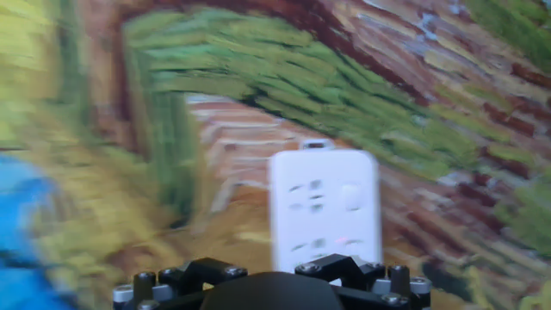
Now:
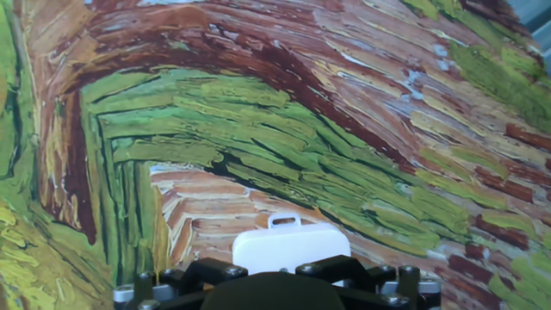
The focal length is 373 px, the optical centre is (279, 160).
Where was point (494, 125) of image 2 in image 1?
[502, 64]
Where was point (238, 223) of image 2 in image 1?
[268, 148]
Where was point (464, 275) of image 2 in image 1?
[472, 201]
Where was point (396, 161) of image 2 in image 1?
[412, 95]
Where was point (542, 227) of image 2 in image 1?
[541, 161]
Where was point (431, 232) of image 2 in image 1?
[442, 161]
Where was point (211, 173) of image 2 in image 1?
[242, 104]
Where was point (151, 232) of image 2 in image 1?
[190, 155]
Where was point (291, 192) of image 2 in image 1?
[315, 123]
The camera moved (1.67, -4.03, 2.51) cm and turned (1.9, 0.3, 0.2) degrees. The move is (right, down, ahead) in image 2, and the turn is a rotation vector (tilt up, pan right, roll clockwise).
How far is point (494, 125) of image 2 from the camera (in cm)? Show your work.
In image 1: (502, 64)
Lens distortion: small
With the camera's turn undone = (502, 64) rotated by (-1.9, -0.3, -0.2) degrees = (497, 77)
Disparity in y = 77 - 125 = -48 px
Pixels from centre = 77 - 160 = -83 px
Depth = (focal length * move down - pixels from centre * move ahead) / disparity = (373 * (-4.03) - (-83) * 2.51) / (-48) = (-1503.19 - (-208.33)) / (-48) = -1294.86 / (-48) = 27.0 cm
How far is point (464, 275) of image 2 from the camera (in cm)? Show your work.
In image 1: (472, 201)
Lens distortion: small
With the camera's turn undone = (472, 201) rotated by (-1.9, -0.3, -0.2) degrees = (470, 213)
Disparity in y = 213 - 275 = -62 px
Pixels from centre = 213 - 160 = 53 px
Depth = (focal length * move down - pixels from centre * move ahead) / disparity = (373 * (-4.03) - 53 * 2.51) / (-62) = (-1503.19 - 133.03) / (-62) = -1636.22 / (-62) = 26.4 cm
